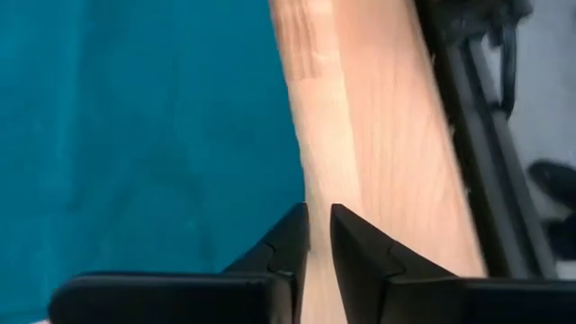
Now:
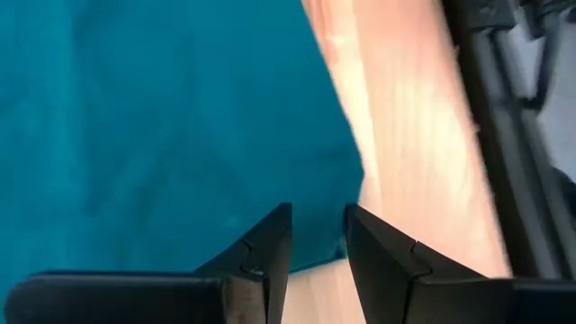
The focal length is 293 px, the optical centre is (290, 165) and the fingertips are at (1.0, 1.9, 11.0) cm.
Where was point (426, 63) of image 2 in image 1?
[402, 75]
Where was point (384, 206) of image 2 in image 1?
[364, 205]
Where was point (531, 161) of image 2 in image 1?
[501, 159]
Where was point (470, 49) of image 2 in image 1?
[445, 60]
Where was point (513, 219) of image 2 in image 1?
[484, 212]
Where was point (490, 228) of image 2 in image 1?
[463, 221]
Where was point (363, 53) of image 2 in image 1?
[344, 68]
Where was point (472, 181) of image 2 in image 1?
[445, 177]
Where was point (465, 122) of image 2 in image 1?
[440, 124]
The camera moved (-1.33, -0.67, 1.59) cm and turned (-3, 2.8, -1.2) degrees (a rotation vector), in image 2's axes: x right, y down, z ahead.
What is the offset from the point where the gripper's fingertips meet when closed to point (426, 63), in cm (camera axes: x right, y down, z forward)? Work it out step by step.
Match in image 1: (402, 75)
Lens distortion: small
Without the rotation = (402, 75) rotated by (3, -2.8, 1.2) degrees = (390, 62)
Disparity in x = 390 − 426 = -36 px
Pixels from centre = 390 − 290 = 100 px
Depth = (focal length × move right − pixels from centre × move ahead) / disparity = (293 × (-1.33) − 100 × 1.59) / (-36) = (-389.69 − 159) / (-36) = -548.69 / (-36) = 15.2 cm
Right of the camera = (x − centre x) × depth / focal length = (426 − 290) × 15.2 / 293 = 7.1 cm
Down from the camera = (y − centre y) × depth / focal length = (63 − 165) × 15.2 / 293 = -5.3 cm
From the fingertips = (right, down, depth) − fingertips = (7.1, -5.3, 15.2) − (1.0, 1.9, 11.0) = (6.1, -7.2, 4.2) cm
Between the fingers? no
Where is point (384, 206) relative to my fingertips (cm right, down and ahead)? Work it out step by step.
Match in image 1: (364, 205)
Lens distortion: small
Without the rotation = (364, 205) rotated by (3, -2.8, 1.2) degrees = (348, 190)
Disparity in x = 348 − 384 = -36 px
Pixels from centre = 348 − 290 = 58 px
Depth = (focal length × move right − pixels from centre × move ahead) / disparity = (293 × (-1.33) − 58 × 1.59) / (-36) = (-389.69 − 92.22) / (-36) = -481.91 / (-36) = 13.4 cm
Right of the camera = (x − centre x) × depth / focal length = (384 − 290) × 13.4 / 293 = 4.3 cm
Down from the camera = (y − centre y) × depth / focal length = (206 − 165) × 13.4 / 293 = 1.9 cm
From the fingertips = (right, down, depth) − fingertips = (4.3, 1.9, 13.4) − (1.0, 1.9, 11.0) = (3.3, 0.0, 2.4) cm
Between the fingers? no
